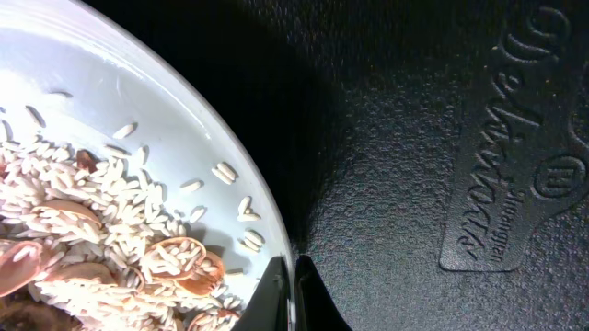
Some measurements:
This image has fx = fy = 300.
Checking: how far is point (370, 46) from my camera right now? In cm, please. Roughly is fine. Return JSON.
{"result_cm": 8}

Point (359, 306) — depth? In cm, please. Roughly is fine. Return JSON.
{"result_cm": 11}

Which is farther away in this picture, point (208, 268) or point (466, 60)? Return JSON.
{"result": "point (208, 268)"}

Estimate depth: point (213, 278). In cm, please. Roughly is fine. Return JSON.
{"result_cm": 10}

Could you estimate how far point (444, 122) is from the camera? In cm, please. Roughly is fine. Return JSON.
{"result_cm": 8}

